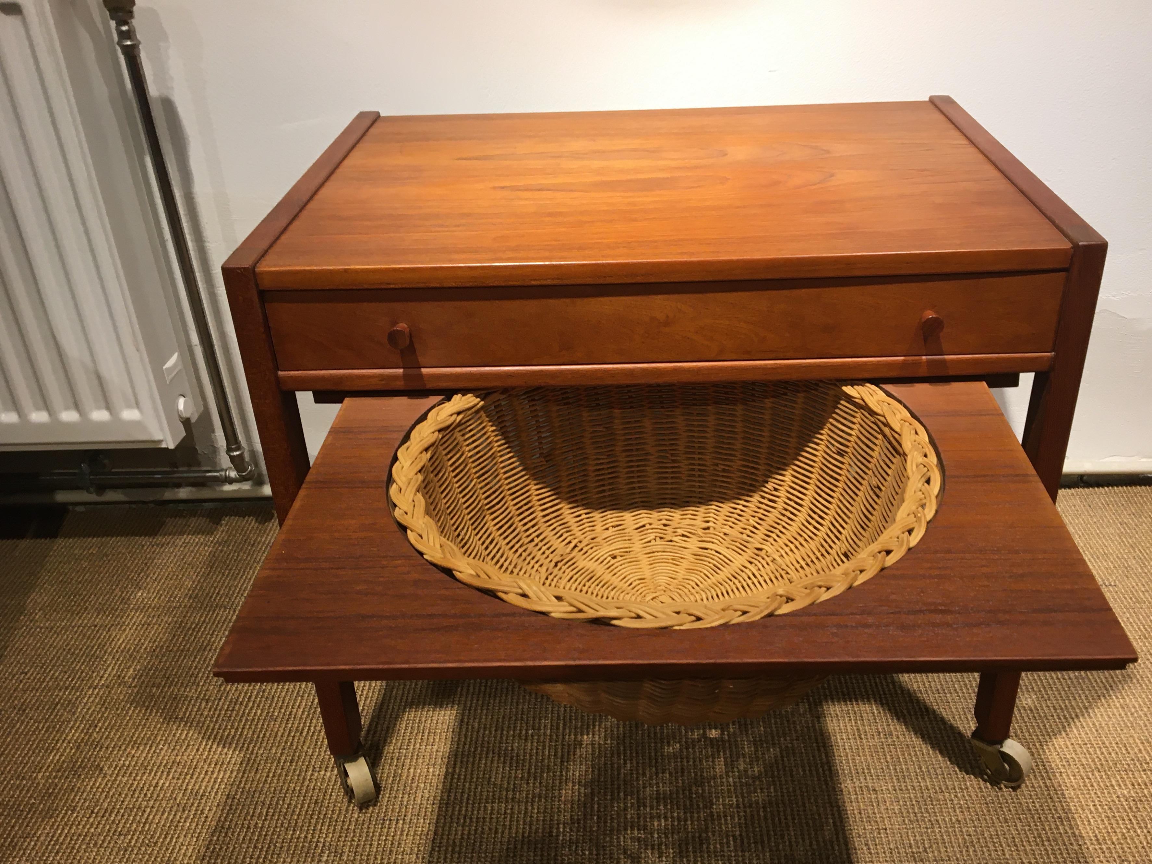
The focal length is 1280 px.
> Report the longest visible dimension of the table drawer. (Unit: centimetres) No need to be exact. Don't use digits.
Fifty-five centimetres.
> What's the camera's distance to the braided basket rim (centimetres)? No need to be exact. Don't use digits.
Seventy-three centimetres.
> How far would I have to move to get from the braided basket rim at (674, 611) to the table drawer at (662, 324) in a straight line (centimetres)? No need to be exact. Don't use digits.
Twenty-five centimetres.
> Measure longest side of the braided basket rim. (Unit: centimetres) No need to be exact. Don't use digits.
Thirty-one centimetres.
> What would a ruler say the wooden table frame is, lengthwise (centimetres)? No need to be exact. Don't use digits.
Sixty centimetres.
